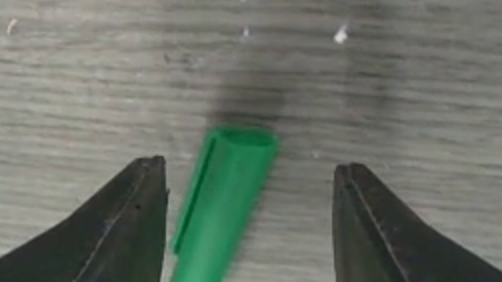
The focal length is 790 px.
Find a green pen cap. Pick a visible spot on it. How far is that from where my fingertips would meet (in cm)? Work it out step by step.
Where the fingertips would meet: pixel (247, 179), depth ≈ 14.9 cm
Green pen cap: pixel (237, 155), depth ≈ 15.5 cm
Ahead = object depth − fingertip depth = 15.5 − 14.9 = 0.6 cm
Right of the fingertips ≈ -0.2 cm
Down from the fingertips ≈ -0.4 cm
Total distance = √(ahead² + right² + down²) = √(0.6² + (-0.2)² + (-0.4)²) = 0.7 cm
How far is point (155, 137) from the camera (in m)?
0.17
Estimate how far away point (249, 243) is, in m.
0.17
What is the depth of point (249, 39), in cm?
15.7
